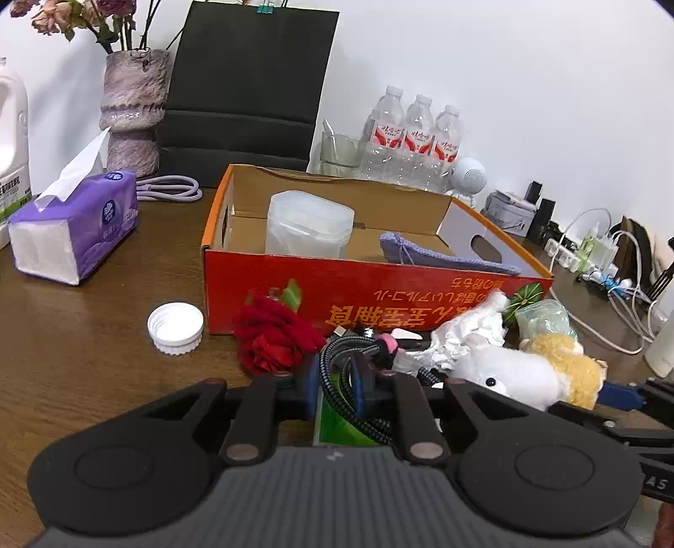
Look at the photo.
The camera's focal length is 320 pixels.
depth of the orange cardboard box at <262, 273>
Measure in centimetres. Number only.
19.8
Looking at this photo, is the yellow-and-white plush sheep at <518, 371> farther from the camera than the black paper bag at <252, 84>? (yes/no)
no
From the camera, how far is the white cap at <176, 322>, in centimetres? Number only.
20.0
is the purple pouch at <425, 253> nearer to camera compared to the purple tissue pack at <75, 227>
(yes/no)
no
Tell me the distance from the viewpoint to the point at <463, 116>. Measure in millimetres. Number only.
579
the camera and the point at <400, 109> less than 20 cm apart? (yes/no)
no
